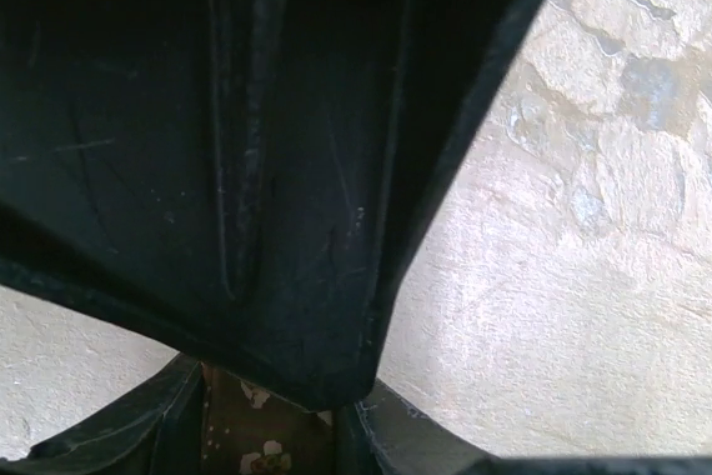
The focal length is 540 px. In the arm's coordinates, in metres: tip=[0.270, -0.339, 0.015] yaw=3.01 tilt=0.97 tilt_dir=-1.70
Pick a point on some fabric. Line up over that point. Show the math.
Fabric: pixel (264, 439)
Going straight down, the gripper lands at: (276, 342)
Gap right in the image ≈ -0.001 m
Gap up in the image ≈ -0.018 m
Image right, in the arm's axes = (cos(yaw), sin(yaw)) = (cos(3.01), sin(3.01)) = (-0.991, 0.131)
Image up, in the arm's axes = (-sin(yaw), cos(yaw)) = (-0.131, -0.991)
Move = gap right × image right + gap up × image up = -0.001 × (-0.991, 0.131) + (-0.018) × (-0.131, -0.991) = (0.003, 0.018) m
Goal = tip + move = (0.270, -0.339) + (0.003, 0.018) = (0.273, -0.321) m
Distance to move = √(0.003² + 0.018²) = 0.018 m
Lined up before moving (within 0.02 m)? 0.018 < 0.02, so yes
